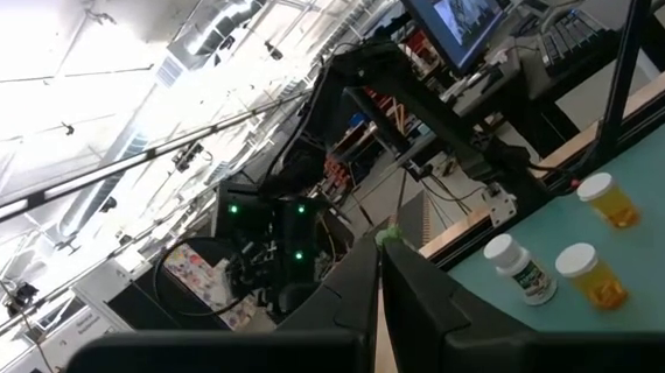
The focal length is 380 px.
Q1. Is it more than 900 centimeters from the camera to the spot at pixel (x=259, y=56)?
A1. No

Q2. what is distance between the spot at pixel (x=441, y=315) and the spot at pixel (x=137, y=46)
A2. Roughly 392 centimeters

Q3. Find which of the spot at pixel (x=137, y=46) and the spot at pixel (x=441, y=315) lies farther from the camera.
A3. The spot at pixel (x=137, y=46)

Q4. Can you tell how far the spot at pixel (x=160, y=61) is from the camera?
A4. Roughly 373 centimeters

Q5. Say the depth of the spot at pixel (x=478, y=274).
A5. Roughly 65 centimeters

